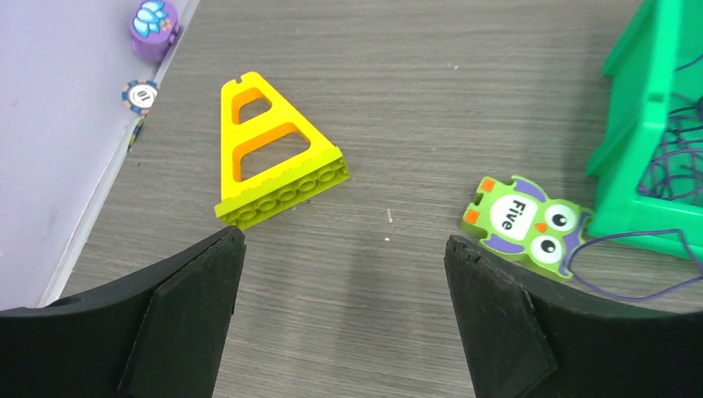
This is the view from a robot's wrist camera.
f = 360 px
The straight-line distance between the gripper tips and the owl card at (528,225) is 0.13 metres.
